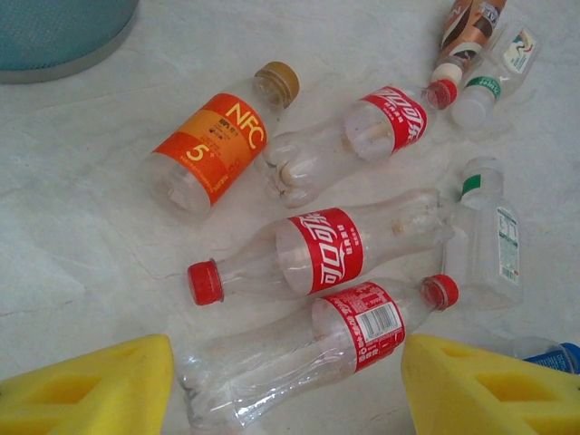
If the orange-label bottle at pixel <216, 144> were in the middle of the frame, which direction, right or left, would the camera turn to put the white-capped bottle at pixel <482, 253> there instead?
Right

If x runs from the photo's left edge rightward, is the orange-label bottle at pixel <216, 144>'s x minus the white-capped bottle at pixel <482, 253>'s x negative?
Yes

